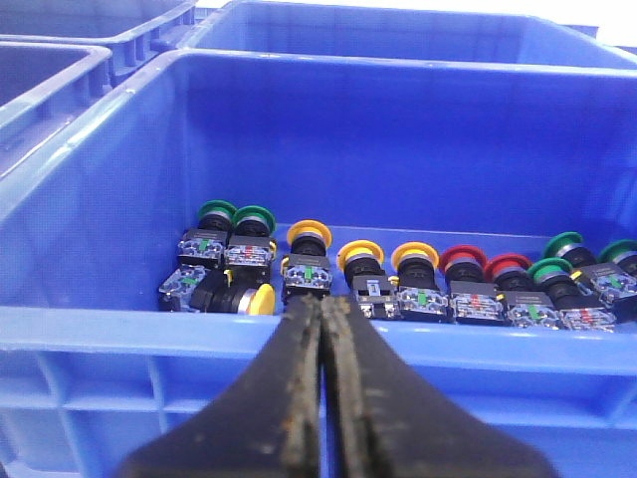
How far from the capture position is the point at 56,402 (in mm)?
153

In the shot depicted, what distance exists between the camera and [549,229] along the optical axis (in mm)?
472

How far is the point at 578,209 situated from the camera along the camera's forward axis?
46.1cm

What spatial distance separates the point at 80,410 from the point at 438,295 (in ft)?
0.843

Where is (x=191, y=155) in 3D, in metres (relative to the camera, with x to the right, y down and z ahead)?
(-0.108, -0.053, 0.414)

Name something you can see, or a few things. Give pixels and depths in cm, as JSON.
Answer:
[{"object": "supply crate", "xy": [101, 330], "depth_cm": 13.5}]

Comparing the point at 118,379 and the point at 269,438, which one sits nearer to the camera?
the point at 269,438

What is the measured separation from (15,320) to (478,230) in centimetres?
41.0

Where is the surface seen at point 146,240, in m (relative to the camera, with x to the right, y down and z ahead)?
(-0.113, 0.014, 0.323)

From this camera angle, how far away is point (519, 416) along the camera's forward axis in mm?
158

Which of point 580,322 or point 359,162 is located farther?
point 359,162

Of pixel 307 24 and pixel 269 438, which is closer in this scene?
pixel 269 438

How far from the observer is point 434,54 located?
687mm

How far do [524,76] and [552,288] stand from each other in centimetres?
16.9

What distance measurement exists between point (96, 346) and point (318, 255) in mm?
267

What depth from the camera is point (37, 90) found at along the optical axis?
0.298 meters

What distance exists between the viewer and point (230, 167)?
43.7 cm

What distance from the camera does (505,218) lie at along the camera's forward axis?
0.465m
